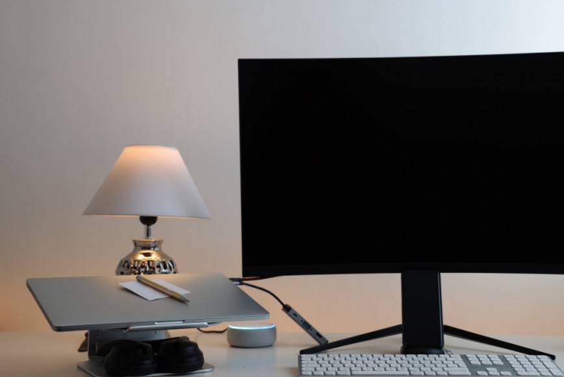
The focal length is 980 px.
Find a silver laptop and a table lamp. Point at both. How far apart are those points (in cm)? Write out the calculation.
Silver laptop: pixel (136, 308), depth: about 159.4 cm
Table lamp: pixel (148, 200), depth: about 192.0 cm
Gap in the image plane: about 17.5 cm
Depth gap = 192.0 - 159.4 = 32.6 cm
Distance = sqrt(gap in the image plane^2 + depth gap^2) = sqrt(17.5^2 + 32.6^2) = 37.0 cm
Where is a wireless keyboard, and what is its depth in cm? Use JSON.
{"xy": [430, 367], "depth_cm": 156.2}
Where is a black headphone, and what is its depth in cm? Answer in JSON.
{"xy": [151, 356], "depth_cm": 156.2}
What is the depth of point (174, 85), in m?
2.29
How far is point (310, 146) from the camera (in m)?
1.75
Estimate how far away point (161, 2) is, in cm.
229.1
